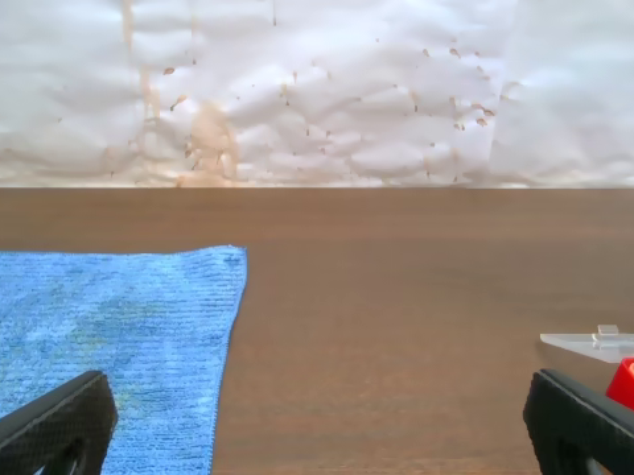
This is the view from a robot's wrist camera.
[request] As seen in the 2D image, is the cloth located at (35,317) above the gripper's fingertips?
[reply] Yep
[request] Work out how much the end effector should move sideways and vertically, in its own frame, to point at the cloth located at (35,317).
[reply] Left: 0.251 m, down: 0.150 m
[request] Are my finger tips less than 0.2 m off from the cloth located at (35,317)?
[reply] Nope
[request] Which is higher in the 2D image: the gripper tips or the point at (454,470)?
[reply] The gripper tips
